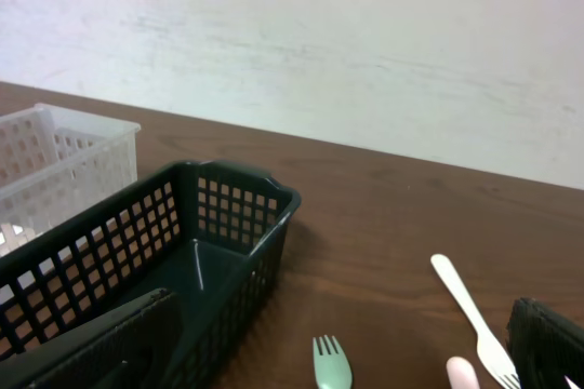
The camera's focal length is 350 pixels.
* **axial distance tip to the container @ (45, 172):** 170 mm
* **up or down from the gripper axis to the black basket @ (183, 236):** down
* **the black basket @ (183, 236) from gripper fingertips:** 287 mm
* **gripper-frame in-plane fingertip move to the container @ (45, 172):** 223 mm to the left / 23 mm down
